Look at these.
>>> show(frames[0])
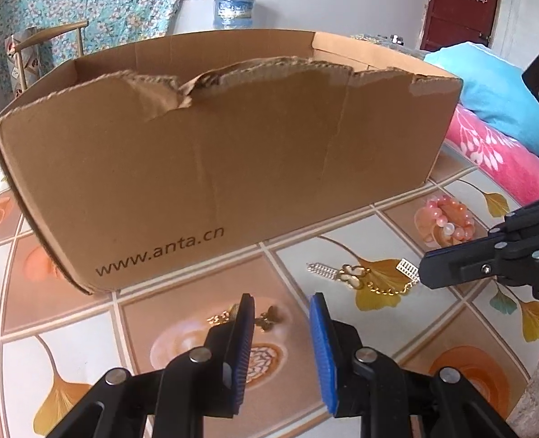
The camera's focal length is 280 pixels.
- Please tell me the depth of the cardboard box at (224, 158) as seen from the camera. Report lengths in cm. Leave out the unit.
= 12.2
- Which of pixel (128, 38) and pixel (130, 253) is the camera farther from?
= pixel (128, 38)
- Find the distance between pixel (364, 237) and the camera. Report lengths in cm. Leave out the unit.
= 18.2
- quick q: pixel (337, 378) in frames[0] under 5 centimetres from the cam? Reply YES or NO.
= NO
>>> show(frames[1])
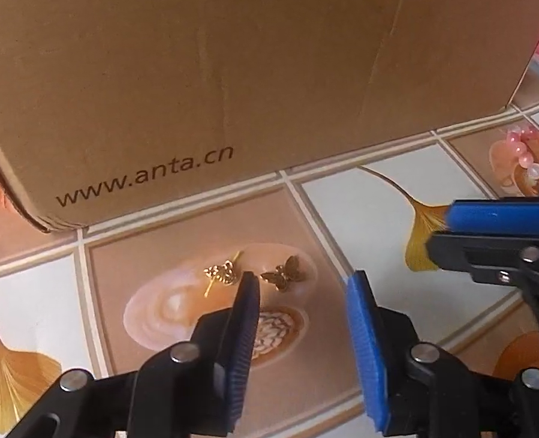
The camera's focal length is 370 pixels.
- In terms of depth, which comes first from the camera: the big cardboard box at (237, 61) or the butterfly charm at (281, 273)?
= big cardboard box
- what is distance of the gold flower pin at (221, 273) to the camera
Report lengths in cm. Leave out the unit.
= 13.8
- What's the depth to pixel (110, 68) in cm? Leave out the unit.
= 9.8
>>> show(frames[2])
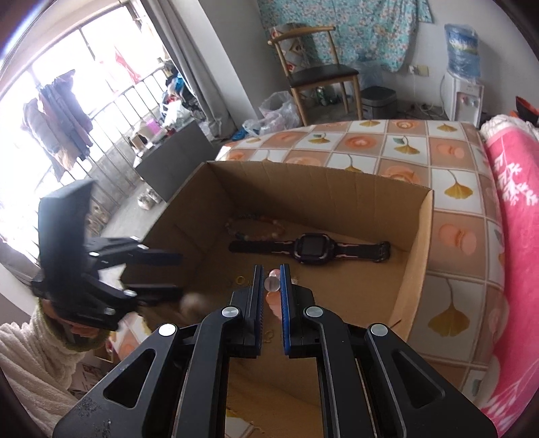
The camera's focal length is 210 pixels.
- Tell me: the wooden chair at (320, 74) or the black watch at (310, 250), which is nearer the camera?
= black watch
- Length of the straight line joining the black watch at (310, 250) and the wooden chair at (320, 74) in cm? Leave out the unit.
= 112.8
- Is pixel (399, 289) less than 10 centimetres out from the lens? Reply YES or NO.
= NO
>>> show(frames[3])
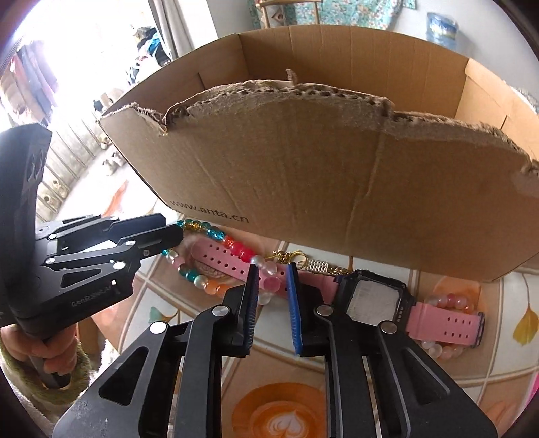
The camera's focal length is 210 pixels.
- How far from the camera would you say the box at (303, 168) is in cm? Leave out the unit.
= 8.6
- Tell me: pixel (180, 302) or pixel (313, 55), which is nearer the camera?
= pixel (180, 302)
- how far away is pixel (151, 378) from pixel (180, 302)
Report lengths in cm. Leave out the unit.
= 13.2
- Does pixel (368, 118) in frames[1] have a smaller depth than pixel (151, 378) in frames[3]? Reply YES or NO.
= NO
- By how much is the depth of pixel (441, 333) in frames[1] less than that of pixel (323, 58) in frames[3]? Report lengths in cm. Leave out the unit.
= 7.3
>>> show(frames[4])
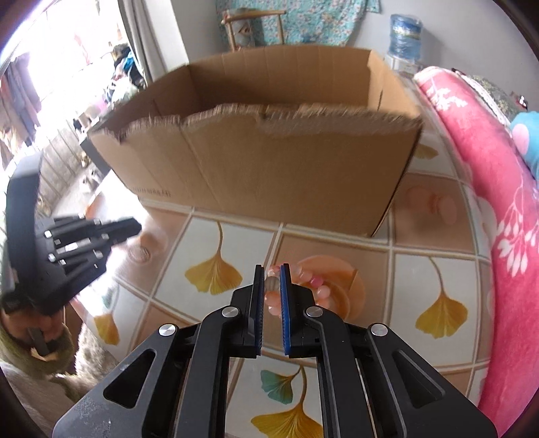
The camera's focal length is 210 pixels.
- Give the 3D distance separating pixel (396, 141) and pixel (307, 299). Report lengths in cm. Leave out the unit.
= 8.6
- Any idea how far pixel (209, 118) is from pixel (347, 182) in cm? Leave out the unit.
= 8.7
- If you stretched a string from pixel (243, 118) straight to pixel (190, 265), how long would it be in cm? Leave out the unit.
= 13.2
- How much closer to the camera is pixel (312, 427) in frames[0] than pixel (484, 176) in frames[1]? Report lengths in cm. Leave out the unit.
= 8.1
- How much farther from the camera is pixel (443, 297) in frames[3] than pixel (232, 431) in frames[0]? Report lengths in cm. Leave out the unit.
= 2.8
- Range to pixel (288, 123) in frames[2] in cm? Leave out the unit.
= 135.5
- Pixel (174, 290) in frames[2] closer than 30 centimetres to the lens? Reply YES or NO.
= YES
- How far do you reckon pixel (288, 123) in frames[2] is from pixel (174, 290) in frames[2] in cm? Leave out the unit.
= 143.4
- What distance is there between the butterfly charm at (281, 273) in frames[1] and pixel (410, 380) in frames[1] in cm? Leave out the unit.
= 7.5
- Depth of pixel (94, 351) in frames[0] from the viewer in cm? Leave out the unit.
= 11.2
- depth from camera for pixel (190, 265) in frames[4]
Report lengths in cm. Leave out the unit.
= 17.1
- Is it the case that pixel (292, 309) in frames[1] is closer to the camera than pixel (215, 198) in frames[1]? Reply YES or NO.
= YES
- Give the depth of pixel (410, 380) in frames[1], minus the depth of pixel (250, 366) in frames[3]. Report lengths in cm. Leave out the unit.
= -5.6
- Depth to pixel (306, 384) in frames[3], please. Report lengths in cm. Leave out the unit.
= 11.1
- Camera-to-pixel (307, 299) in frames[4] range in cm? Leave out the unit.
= 8.8
